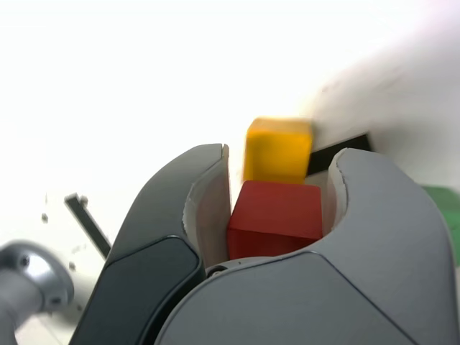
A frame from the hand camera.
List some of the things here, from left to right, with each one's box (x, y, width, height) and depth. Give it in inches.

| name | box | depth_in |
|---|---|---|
| black strip | [65, 193, 46, 66] | 11.3 |
| yellow cube | [244, 118, 69, 66] | 6.9 |
| black strip | [307, 134, 67, 41] | 8.4 |
| green object | [423, 186, 37, 80] | 7.1 |

